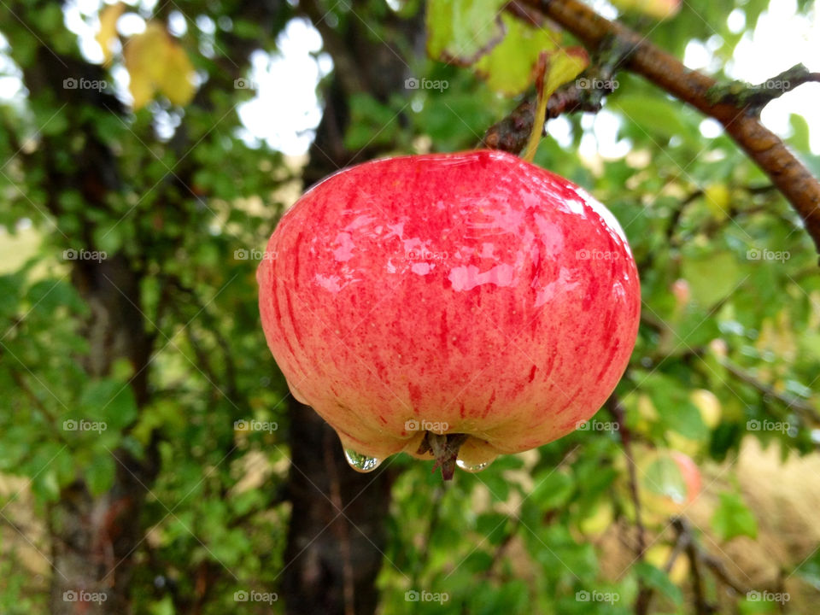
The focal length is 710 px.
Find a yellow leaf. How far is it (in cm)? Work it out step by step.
Position in the image: (550, 82)
Edge pixels: (522, 157), (570, 47)
Apparent span = √((570 − 522)² + (157 − 47)²) = 120 px
True span ≈ 2.1 cm
Distance = focal length × true span ÷ apparent span = 710 × 2.1 ÷ 120 = 12.4 cm
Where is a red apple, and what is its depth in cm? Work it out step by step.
Position in the image: (449, 307)
Edge pixels: (260, 301), (639, 309)
Apparent span = √((639 − 260)² + (309 − 301)²) = 379 px
True span ≈ 6.5 cm
Distance = focal length × true span ÷ apparent span = 710 × 6.5 ÷ 379 = 12.2 cm
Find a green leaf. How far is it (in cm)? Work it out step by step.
Position in the image: (515, 56)
Edge pixels: (490, 87), (539, 28)
Apparent span = √((539 − 490)² + (87 − 28)²) = 77 px
True span ≈ 1.8 cm
Distance = focal length × true span ÷ apparent span = 710 × 1.8 ÷ 77 = 16.6 cm
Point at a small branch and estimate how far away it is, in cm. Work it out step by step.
Position in the image: (560, 99)
Edge pixels: (489, 147), (630, 48)
Apparent span = √((630 − 489)² + (147 − 48)²) = 172 px
True span ≈ 3.2 cm
Distance = focal length × true span ÷ apparent span = 710 × 3.2 ÷ 172 = 13.2 cm
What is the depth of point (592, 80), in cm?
13.2
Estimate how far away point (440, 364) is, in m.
0.118
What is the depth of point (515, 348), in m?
0.119
